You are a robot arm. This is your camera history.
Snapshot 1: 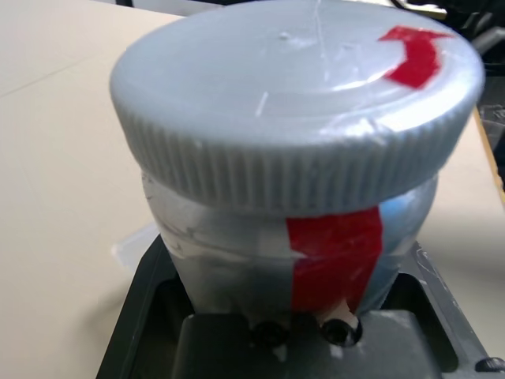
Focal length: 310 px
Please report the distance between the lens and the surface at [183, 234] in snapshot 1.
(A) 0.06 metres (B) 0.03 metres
(A) 0.06 metres
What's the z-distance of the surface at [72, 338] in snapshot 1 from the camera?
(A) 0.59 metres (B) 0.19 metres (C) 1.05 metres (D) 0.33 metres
(B) 0.19 metres
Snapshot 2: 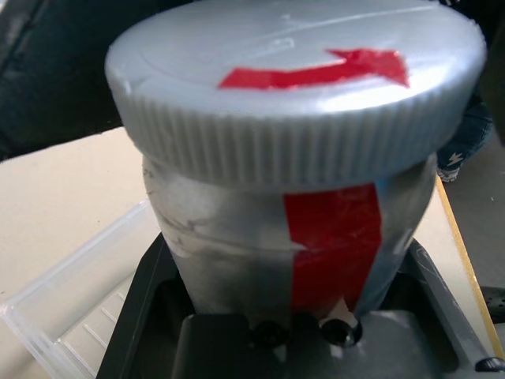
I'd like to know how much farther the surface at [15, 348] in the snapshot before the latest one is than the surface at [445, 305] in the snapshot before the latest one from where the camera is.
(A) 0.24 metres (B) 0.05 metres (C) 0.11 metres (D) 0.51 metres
(C) 0.11 metres
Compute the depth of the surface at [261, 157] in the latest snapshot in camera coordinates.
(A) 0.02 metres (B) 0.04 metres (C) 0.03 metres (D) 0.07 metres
(B) 0.04 metres
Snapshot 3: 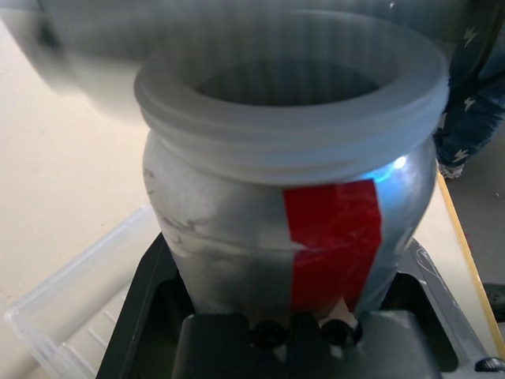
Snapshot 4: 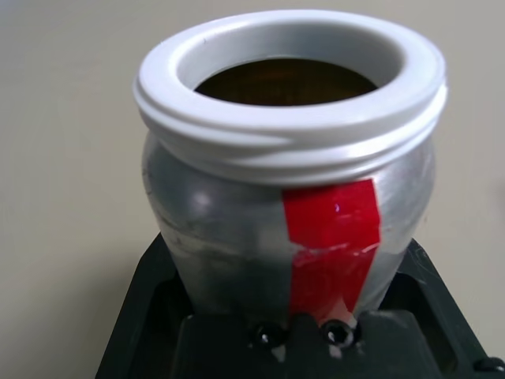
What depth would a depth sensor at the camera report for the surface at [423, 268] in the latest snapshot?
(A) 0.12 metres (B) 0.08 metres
(B) 0.08 metres
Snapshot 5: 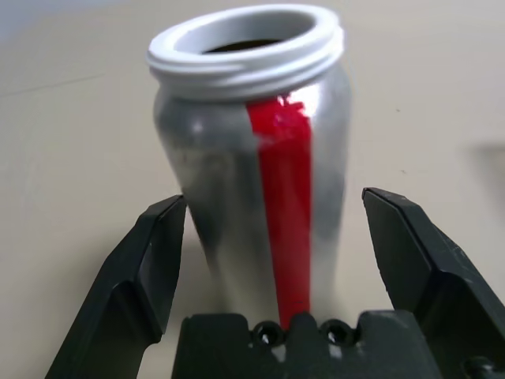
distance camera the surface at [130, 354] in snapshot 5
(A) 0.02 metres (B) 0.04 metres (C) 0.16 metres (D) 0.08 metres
(D) 0.08 metres
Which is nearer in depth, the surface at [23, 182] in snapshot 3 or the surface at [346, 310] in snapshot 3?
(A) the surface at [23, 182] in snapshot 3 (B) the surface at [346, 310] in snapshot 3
(B) the surface at [346, 310] in snapshot 3
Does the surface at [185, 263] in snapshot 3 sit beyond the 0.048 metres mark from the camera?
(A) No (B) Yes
(B) Yes
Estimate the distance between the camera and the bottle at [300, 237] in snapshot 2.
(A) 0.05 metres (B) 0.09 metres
(A) 0.05 metres
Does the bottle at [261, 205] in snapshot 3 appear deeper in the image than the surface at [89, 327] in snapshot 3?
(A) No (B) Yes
(A) No
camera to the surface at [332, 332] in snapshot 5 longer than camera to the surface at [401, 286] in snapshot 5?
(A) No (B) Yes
(A) No
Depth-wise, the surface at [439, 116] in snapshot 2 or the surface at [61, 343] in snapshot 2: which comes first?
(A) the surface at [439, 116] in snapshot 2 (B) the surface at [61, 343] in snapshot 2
(A) the surface at [439, 116] in snapshot 2
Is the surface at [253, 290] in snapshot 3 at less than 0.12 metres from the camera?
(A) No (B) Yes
(B) Yes
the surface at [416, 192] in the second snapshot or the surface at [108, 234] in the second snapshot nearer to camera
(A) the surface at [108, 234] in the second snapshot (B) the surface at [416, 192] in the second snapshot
(B) the surface at [416, 192] in the second snapshot
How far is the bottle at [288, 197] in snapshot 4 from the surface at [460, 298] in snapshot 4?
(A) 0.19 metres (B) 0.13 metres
(B) 0.13 metres
